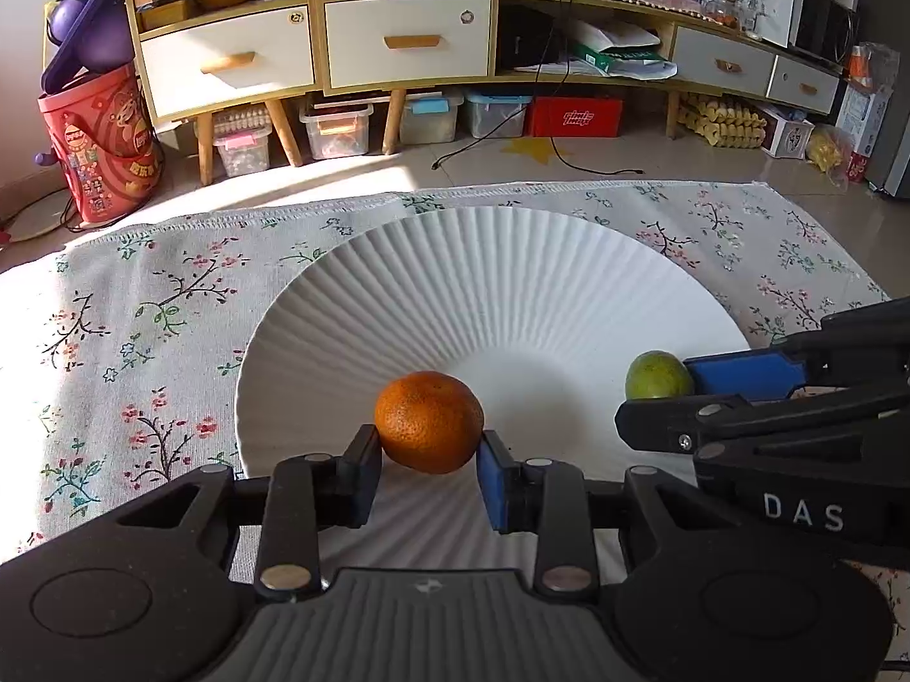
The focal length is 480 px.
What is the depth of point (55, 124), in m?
0.759
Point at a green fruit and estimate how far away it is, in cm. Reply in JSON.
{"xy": [658, 377], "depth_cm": 15.8}
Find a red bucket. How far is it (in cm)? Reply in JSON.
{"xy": [100, 148], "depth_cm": 83.9}
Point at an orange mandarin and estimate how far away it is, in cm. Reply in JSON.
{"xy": [430, 431], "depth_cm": 13.9}
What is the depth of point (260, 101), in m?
0.922
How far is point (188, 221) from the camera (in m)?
0.300
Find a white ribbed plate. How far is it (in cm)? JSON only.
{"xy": [494, 289], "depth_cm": 23.8}
